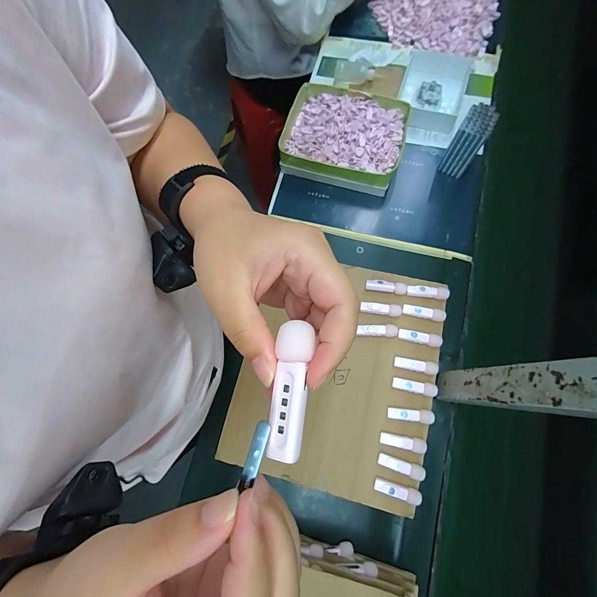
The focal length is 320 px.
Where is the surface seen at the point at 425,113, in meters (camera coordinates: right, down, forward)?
(0.257, -0.375, 0.645)

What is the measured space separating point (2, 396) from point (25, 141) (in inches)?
5.17

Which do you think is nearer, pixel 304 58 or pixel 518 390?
pixel 518 390

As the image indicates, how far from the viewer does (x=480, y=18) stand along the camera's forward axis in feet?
2.274

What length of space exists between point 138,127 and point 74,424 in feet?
0.730

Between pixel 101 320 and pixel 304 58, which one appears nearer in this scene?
pixel 101 320

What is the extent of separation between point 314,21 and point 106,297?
2.621 ft

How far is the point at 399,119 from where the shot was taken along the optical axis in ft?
2.115

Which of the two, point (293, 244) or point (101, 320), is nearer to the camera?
point (293, 244)

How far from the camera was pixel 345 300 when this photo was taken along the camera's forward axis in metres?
0.149

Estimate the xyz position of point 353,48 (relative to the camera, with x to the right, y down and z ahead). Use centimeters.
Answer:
(13.2, -59.7, 75.9)

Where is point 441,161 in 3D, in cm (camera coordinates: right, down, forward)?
(28.2, -26.9, 62.7)

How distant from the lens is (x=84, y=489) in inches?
7.84

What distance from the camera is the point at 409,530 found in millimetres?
488

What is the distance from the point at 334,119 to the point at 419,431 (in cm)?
57.9

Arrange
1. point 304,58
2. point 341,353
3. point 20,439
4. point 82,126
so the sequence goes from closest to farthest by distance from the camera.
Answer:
1. point 341,353
2. point 20,439
3. point 82,126
4. point 304,58

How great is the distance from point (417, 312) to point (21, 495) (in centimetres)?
47.8

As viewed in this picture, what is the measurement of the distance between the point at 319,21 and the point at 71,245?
0.796 m

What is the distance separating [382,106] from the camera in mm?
641

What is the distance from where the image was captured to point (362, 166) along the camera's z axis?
1.991 feet

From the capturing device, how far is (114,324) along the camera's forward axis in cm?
21.4

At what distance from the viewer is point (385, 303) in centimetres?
51.3

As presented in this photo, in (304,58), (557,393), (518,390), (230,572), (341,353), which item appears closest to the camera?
(230,572)
